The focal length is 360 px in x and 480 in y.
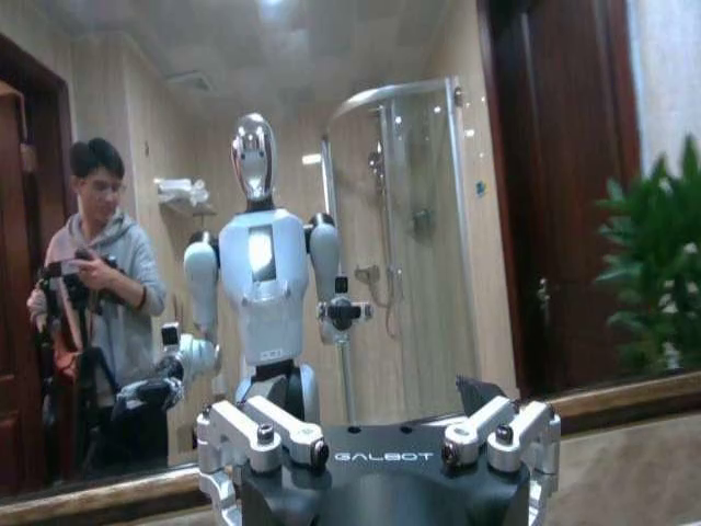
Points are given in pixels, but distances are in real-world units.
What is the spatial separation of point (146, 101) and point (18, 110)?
59.0 centimetres

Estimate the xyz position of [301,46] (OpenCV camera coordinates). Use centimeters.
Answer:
(-31.9, -105.5, 227.1)

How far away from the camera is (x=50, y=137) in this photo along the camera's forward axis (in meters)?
1.86

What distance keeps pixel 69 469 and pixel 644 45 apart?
2.17 meters

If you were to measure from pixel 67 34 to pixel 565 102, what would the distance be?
8.078ft

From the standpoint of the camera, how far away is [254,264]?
1209 mm

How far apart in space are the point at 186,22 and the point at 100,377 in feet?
4.80

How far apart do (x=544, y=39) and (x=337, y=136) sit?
4.645 feet

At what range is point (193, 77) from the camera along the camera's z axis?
2391 millimetres

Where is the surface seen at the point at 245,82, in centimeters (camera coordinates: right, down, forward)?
(-74.9, -97.8, 251.9)

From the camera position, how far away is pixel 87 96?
6.488 ft

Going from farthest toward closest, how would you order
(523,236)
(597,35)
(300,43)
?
(300,43)
(523,236)
(597,35)

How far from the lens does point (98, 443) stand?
141.0 cm

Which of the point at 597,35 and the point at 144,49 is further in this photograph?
the point at 144,49

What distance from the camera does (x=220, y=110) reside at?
2773mm

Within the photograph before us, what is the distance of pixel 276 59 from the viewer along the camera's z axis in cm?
235.4

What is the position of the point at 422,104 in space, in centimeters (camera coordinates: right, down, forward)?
(43.9, -75.7, 221.1)

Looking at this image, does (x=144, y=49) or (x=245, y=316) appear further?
(x=144, y=49)

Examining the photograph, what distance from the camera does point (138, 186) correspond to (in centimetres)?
202.2

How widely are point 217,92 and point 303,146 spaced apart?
26.59 inches

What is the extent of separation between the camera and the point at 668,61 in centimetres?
84.9

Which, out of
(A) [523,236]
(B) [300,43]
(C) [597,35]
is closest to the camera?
(C) [597,35]
